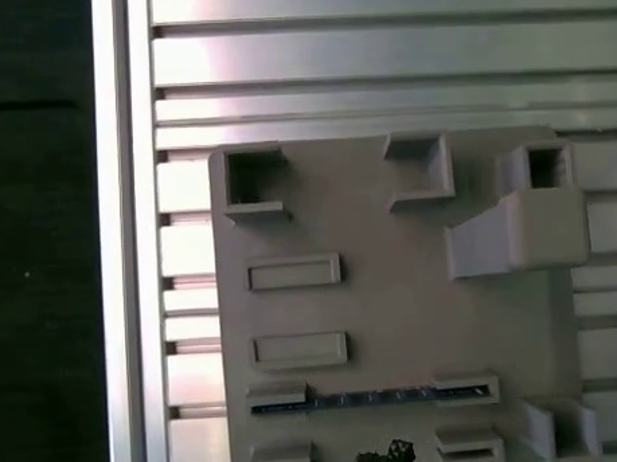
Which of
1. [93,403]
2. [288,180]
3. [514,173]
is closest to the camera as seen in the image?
[514,173]

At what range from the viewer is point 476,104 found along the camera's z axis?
0.335 meters

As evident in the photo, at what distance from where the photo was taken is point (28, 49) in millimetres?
1215

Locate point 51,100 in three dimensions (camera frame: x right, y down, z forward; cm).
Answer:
(-54.7, -27.8, 119.6)

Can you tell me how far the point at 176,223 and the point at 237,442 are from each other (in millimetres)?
139

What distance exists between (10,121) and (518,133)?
1171mm

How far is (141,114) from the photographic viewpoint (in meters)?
0.344

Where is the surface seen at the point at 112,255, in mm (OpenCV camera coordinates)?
(-120, 16, 336)

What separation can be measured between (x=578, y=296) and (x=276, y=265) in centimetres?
19.0

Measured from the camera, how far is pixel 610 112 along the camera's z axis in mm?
331

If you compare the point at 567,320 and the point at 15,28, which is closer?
the point at 567,320

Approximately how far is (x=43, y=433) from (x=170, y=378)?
98.0cm

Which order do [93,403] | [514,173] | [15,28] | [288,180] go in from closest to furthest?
[514,173], [288,180], [93,403], [15,28]

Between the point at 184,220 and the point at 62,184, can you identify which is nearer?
the point at 184,220

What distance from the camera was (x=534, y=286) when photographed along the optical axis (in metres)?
0.316

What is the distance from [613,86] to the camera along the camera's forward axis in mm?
333

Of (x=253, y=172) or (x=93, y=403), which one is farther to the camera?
(x=93, y=403)

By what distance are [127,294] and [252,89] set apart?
0.489 feet

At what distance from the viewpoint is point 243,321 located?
1.052ft

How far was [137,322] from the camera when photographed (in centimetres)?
33.5

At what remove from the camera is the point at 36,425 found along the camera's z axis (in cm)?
112.3

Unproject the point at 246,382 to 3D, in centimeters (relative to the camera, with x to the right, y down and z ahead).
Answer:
(-3.7, 9.1, 31.7)

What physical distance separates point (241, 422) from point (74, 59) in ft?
3.638
